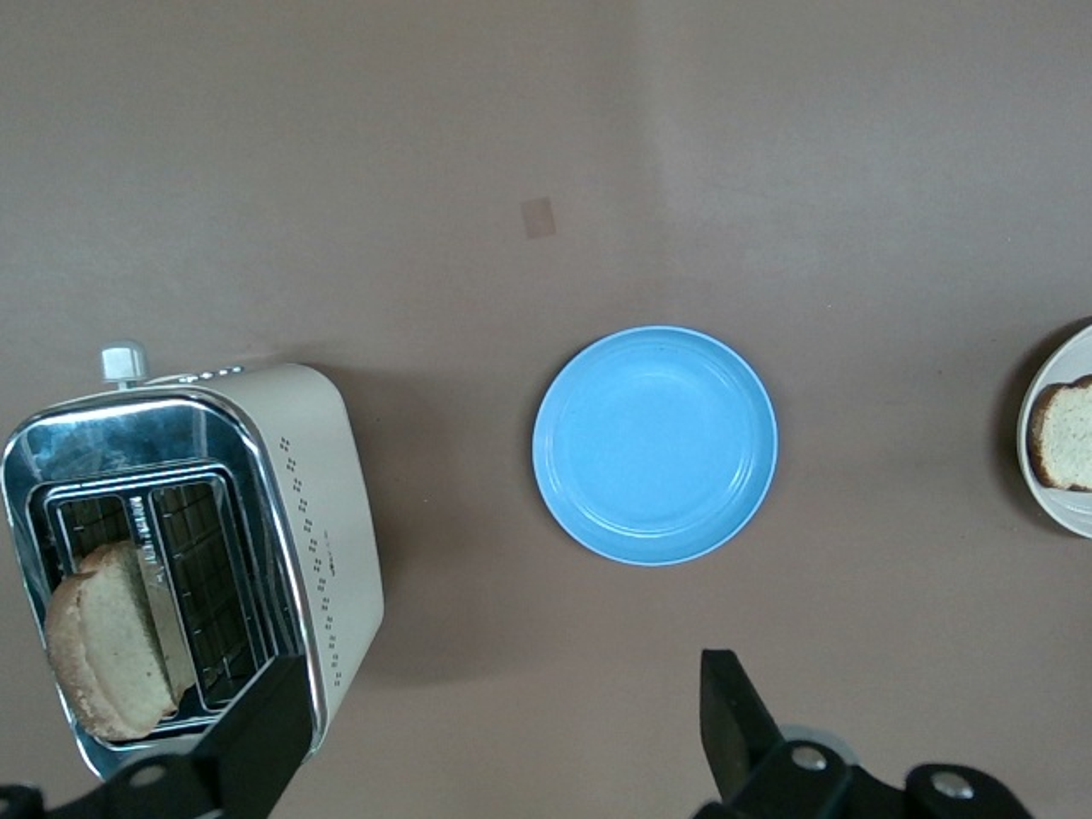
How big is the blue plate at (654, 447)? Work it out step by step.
Actual span ≈ 19.8 cm
Opposite edges: (568, 532), (741, 360)
Span in the image = √((741 - 568)² + (532 - 360)²) = 244 px
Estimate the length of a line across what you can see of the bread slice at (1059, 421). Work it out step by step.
Actual span ≈ 8.7 cm
Opposite edges: (1059, 384), (1059, 487)
Span in the image = 487 - 384 = 103 px
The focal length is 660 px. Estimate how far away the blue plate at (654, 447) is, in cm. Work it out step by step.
Distance from the camera = focal length · actual span / span in the image = 660 · 19.8 / 244 = 53.6 cm
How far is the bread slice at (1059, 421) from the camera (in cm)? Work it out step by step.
Distance from the camera = focal length · actual span / span in the image = 660 · 8.7 / 103 = 55.7 cm
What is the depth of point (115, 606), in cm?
36.1
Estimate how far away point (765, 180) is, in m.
0.52
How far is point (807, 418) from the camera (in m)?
0.56
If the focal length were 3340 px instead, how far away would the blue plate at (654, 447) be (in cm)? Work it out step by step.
Distance from the camera = focal length · actual span / span in the image = 3340 · 19.8 / 244 = 271.0 cm
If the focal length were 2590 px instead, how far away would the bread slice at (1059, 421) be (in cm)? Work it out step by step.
Distance from the camera = focal length · actual span / span in the image = 2590 · 8.7 / 103 = 218.8 cm
